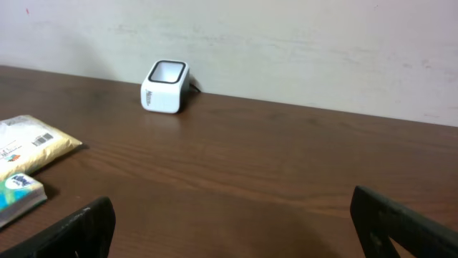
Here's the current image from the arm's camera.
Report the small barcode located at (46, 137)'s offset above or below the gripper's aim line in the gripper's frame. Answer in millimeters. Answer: 86 millimeters down
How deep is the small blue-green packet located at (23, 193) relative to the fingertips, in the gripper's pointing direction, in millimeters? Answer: about 136 millimeters
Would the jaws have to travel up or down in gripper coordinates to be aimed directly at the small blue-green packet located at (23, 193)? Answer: down
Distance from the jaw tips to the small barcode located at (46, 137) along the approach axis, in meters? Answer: about 0.238 meters
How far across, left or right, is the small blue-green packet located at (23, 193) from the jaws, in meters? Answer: 0.236 meters left
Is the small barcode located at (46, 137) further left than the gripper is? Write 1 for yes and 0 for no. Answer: 1
